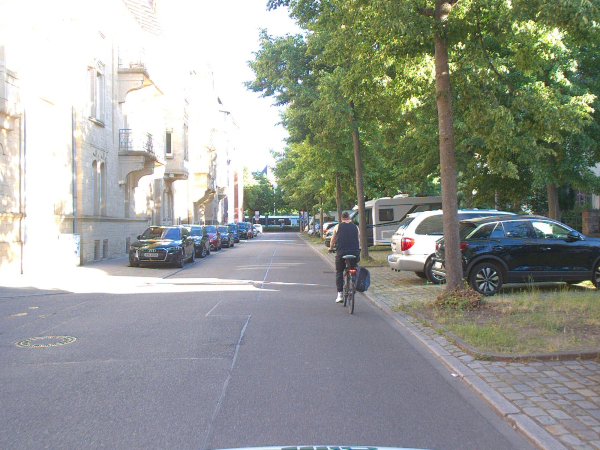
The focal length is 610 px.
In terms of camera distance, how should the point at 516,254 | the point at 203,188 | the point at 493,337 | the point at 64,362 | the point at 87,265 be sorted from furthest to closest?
the point at 203,188 > the point at 87,265 > the point at 516,254 > the point at 493,337 > the point at 64,362

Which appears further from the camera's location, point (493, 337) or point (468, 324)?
point (468, 324)

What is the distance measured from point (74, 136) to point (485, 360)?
62.3 feet

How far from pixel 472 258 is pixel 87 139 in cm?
1593

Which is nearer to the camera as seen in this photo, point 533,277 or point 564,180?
point 533,277

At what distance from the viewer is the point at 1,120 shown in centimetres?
1591

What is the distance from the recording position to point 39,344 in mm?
7877

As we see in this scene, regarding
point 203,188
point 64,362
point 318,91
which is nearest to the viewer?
point 64,362

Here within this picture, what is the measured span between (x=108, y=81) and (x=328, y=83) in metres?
11.6

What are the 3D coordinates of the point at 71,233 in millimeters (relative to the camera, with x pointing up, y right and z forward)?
(-279, -8179, 21588)

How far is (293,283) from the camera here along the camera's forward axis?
50.1ft

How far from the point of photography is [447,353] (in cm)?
703

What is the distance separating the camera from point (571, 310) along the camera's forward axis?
8.95 meters

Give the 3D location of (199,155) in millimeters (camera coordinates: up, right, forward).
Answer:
(5637, -8548, 51257)

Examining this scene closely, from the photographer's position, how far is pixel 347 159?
3586 cm

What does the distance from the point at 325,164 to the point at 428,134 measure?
25.5 feet

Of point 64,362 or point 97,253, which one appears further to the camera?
point 97,253

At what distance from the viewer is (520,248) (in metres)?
12.4

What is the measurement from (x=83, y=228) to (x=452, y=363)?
18234mm

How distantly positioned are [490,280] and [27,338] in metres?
8.62

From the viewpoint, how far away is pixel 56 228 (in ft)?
66.7

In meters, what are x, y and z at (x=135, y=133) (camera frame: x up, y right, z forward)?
(4.34, -8.17, 30.07)

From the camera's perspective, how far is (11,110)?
638 inches
